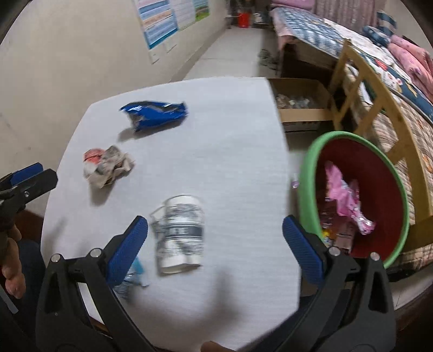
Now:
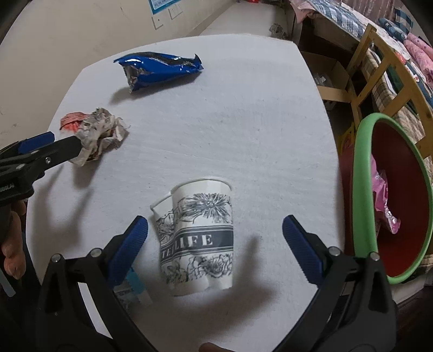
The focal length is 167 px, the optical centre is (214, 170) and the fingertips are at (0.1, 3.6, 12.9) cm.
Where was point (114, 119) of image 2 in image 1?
[123, 154]
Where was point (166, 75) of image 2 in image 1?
[160, 121]
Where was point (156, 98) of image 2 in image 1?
[153, 138]
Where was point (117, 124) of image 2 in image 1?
[125, 158]
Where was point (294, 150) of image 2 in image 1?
[253, 174]
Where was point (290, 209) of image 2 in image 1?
[251, 221]
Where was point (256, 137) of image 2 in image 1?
[225, 166]
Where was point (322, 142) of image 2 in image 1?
[278, 165]
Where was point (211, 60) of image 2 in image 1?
[195, 104]
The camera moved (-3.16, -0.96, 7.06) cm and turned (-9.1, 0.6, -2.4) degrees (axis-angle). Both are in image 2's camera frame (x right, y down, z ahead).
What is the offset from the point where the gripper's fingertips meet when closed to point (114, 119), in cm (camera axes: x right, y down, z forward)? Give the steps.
In image 1: (123, 154)
Lens distortion: too large to triangulate
Depth ≈ 16.8 cm
Right of the camera ≈ -12.1 cm
Down from the camera ≈ -6.1 cm
From the fingertips = (right, down, depth) - fingertips = (-12.1, -6.1, 16.8) - (0.1, 3.6, 12.9) = (-12.2, -9.7, 3.9) cm
Between the fingers? no
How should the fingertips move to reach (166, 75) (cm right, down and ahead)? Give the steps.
In image 1: (160, 121)
Lens distortion: too large to triangulate
Depth ≈ 19.3 cm
Right of the camera ≈ -6.5 cm
Down from the camera ≈ -12.8 cm
From the fingertips = (right, down, depth) - fingertips = (-6.5, -12.8, 19.3) - (0.1, 3.6, 12.9) = (-6.6, -16.4, 6.4) cm
Between the fingers? no
